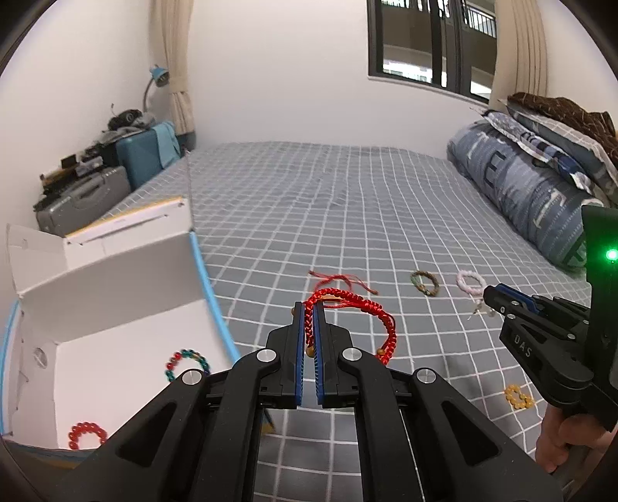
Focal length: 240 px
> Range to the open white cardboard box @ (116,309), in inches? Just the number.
10.3
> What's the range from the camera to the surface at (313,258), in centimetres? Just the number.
44.7
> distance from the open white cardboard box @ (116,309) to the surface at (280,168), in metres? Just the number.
0.817
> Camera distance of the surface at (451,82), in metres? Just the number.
0.860
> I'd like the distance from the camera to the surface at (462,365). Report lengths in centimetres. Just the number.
24.3
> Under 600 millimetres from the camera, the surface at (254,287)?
yes
